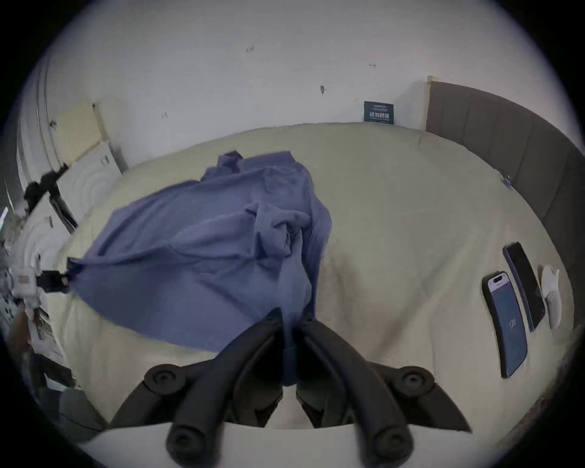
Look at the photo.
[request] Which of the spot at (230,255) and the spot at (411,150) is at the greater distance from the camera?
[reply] the spot at (411,150)
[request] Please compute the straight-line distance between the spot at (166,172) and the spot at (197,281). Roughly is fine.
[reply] approx. 60 centimeters
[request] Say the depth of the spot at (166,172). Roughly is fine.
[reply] approx. 53 centimeters
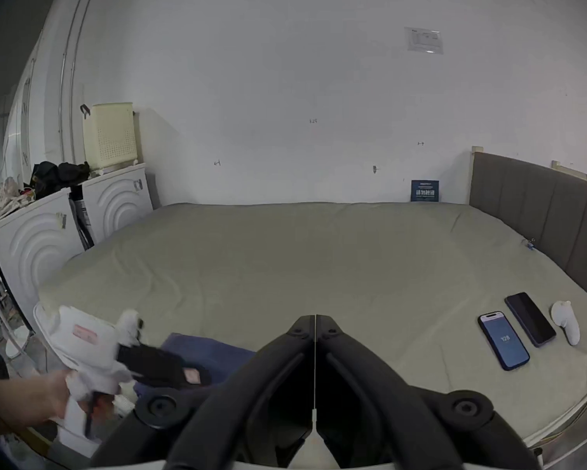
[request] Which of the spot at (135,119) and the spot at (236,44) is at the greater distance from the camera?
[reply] the spot at (135,119)
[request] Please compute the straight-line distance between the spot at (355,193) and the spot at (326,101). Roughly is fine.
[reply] approx. 55 centimeters
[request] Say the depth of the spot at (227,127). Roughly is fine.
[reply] approx. 123 centimeters
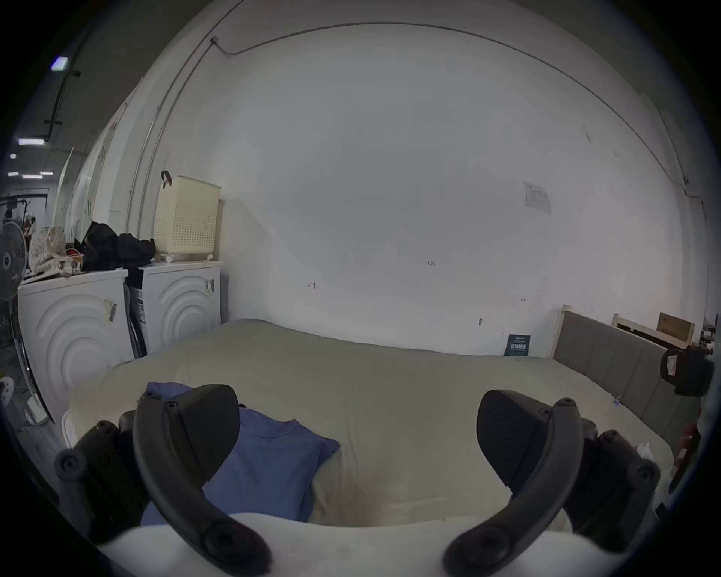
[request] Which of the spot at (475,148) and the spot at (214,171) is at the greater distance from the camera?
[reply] the spot at (214,171)
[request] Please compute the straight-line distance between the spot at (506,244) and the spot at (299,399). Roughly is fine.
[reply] approx. 125 centimeters
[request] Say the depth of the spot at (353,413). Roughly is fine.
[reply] approx. 55 centimeters
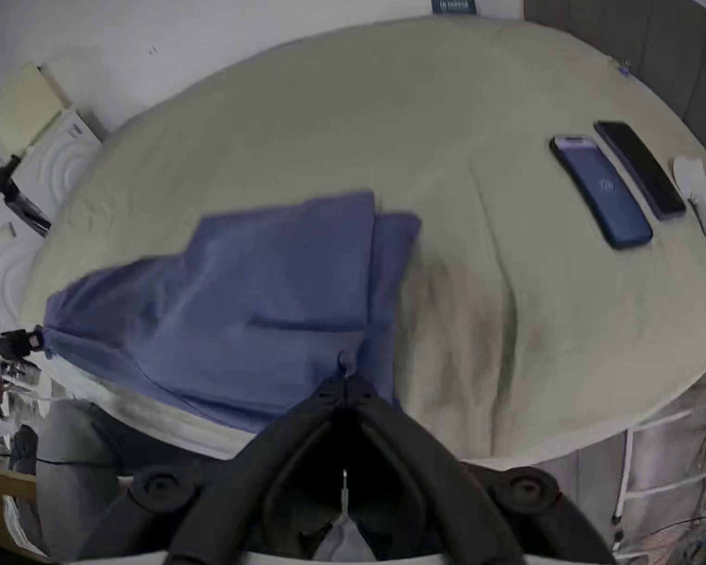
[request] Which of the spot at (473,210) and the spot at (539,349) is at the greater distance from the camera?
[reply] the spot at (473,210)
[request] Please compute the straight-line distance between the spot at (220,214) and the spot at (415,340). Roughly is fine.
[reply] approx. 24 centimeters
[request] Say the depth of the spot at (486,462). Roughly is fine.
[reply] approx. 13 centimeters
